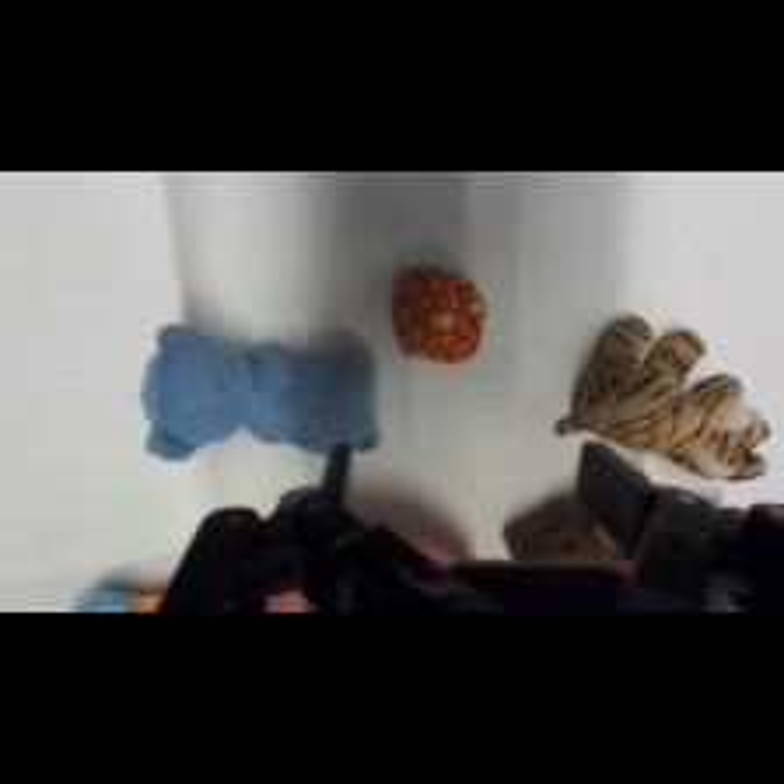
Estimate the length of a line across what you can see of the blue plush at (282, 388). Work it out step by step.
Actual span ≈ 13.9 cm
Edge pixels: (144, 395), (371, 384)
Span in the image = √((371 − 144)² + (395 − 384)²) = 227 px
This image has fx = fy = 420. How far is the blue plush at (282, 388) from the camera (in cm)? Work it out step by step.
Depth = focal length × actual span ÷ span in the image = 420 × 13.9 ÷ 227 = 25.7 cm
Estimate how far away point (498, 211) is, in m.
0.308
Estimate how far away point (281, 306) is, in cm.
31.4
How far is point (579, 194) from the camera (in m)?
0.308
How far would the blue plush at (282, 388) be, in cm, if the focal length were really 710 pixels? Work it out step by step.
Depth = focal length × actual span ÷ span in the image = 710 × 13.9 ÷ 227 = 43.5 cm
